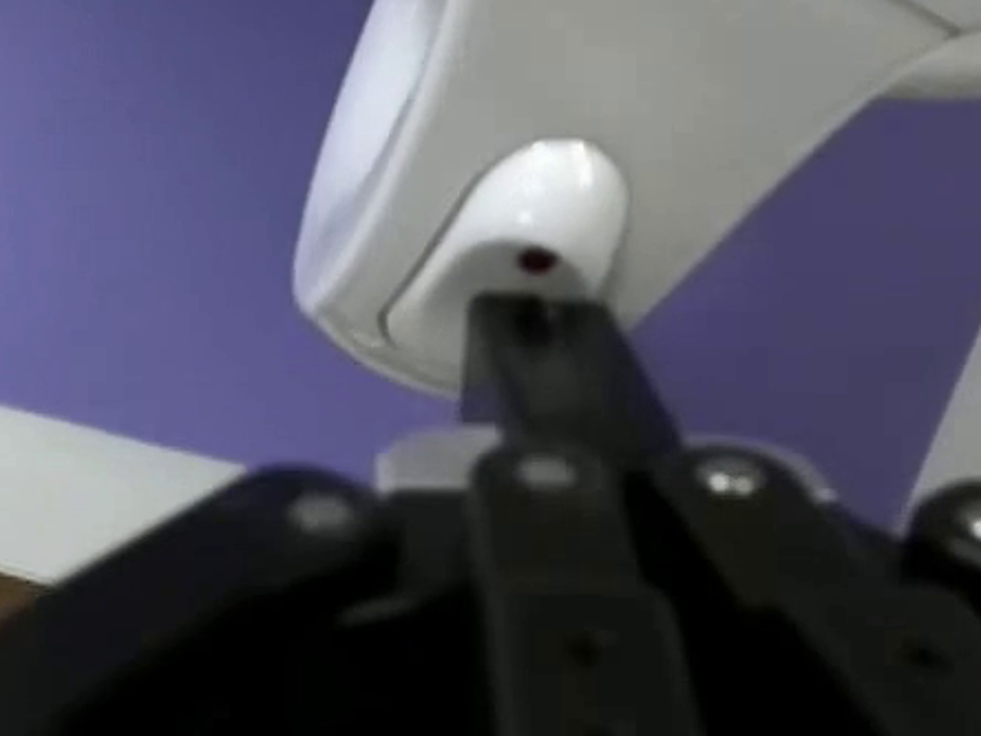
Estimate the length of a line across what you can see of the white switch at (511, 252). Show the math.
Physical span ≈ 3.2 cm
Edges: (384, 330), (626, 184)
Span in the image = sqrt((626 - 384)^2 + (330 - 184)^2) = 283 px
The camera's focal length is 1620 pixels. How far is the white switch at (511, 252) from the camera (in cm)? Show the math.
Distance from the camera = focal length * physical span / span in the image = 1620 * 3.2 / 283 = 18.3 cm
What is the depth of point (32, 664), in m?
0.102
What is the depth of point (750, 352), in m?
0.357
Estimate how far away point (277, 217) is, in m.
0.352
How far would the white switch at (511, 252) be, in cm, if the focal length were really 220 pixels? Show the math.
Distance from the camera = focal length * physical span / span in the image = 220 * 3.2 / 283 = 2.5 cm
